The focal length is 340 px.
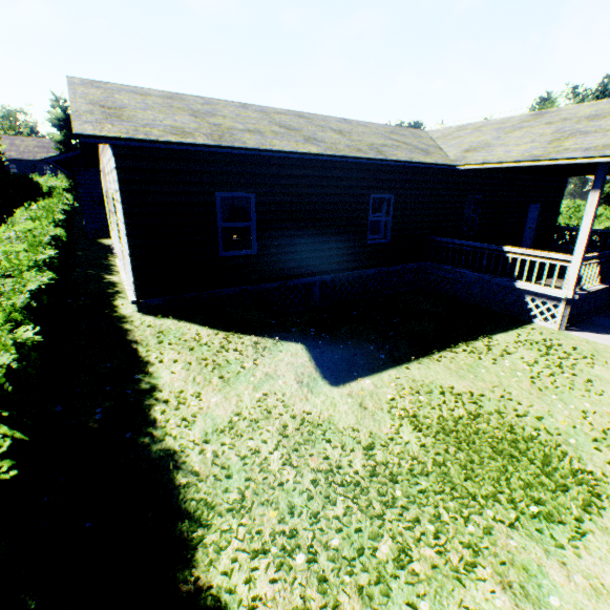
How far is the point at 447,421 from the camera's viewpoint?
218 inches

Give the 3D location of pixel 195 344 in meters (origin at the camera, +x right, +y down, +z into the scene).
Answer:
(-2.37, 0.87, 7.37)

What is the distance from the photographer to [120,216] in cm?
835

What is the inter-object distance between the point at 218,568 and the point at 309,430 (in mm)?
2206

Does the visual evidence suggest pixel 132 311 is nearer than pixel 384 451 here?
No

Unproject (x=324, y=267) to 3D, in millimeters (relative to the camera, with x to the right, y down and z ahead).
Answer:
(643, -1199, 10625)

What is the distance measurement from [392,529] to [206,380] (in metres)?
3.94

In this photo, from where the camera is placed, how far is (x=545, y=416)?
5716mm

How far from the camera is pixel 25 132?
257 ft

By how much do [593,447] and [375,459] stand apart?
3.35 m

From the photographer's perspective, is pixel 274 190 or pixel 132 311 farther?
pixel 274 190

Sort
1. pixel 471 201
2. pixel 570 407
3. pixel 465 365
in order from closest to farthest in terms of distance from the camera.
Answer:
pixel 570 407 < pixel 465 365 < pixel 471 201

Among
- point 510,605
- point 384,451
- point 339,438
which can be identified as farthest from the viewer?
point 339,438

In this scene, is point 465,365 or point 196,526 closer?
point 196,526

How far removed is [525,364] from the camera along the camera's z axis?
24.1ft

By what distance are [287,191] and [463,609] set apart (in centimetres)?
878

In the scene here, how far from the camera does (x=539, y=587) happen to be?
3234 mm

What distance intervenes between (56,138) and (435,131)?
4260cm

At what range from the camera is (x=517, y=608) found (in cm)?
307

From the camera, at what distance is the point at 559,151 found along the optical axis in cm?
854

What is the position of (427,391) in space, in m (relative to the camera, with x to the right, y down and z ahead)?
(2.32, 1.62, 6.28)

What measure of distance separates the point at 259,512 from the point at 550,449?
169 inches

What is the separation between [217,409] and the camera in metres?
5.61
